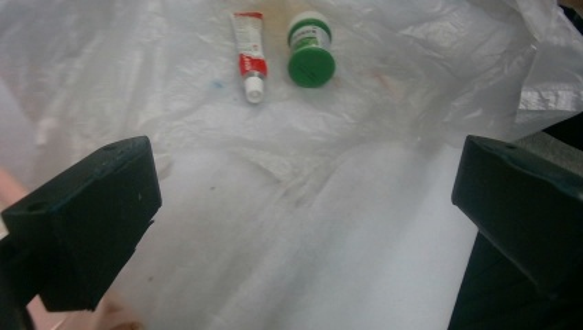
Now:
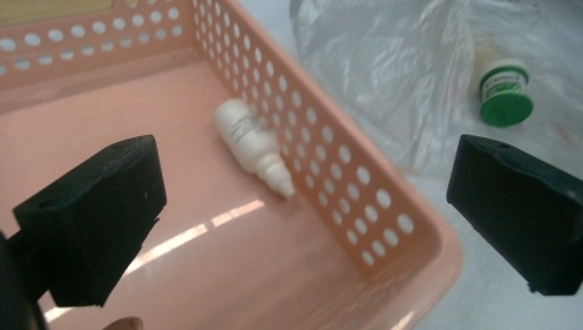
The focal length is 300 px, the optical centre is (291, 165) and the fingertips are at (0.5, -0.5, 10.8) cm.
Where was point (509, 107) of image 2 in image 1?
[314, 64]
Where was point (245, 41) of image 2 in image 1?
out of view
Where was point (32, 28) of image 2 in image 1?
out of view
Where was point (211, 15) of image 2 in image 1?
out of view
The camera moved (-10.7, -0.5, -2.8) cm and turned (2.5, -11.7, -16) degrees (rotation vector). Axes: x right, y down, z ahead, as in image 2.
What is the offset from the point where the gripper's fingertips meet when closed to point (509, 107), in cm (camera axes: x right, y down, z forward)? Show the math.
Match in image 1: (314, 64)
Lens distortion: small
Corrected for the turn = (314, 64) rotated by (-2.5, 11.7, 16) degrees = (403, 93)
Shift in x = 403 − 509 = -106 px
Pixels from centre = 403 − 291 = 112 px
Depth = (focal length × move right − pixels from centre × move ahead) / shift = (300 × (-10.7) − 112 × (-2.8)) / (-106) = (-3210 − (-313.6)) / (-106) = -2896.4 / (-106) = 27.3 cm
Right of the camera ≈ 20.0 cm
Down from the camera ≈ -5.3 cm
From the fingertips = (right, down, depth) − fingertips = (20.0, -5.3, 27.3) − (0.5, -0.5, 10.8) = (19.5, -4.8, 16.5) cm
Between the fingers? no
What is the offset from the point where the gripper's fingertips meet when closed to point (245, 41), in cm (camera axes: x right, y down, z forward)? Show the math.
Match in image 1: out of view, so can't triangulate
Estimated depth ≈ 20.1 cm
Right of the camera = (x − centre x) × depth / focal length = (245 − 291) × 20.1 / 300 = -3.1 cm
Down from the camera = (y − centre y) × depth / focal length = (41 − 165) × 20.1 / 300 = -8.3 cm
From the fingertips = (right, down, depth) − fingertips = (-3.1, -8.3, 20.1) − (0.5, -0.5, 10.8) = (-3.6, -7.8, 9.3) cm
Between the fingers? no
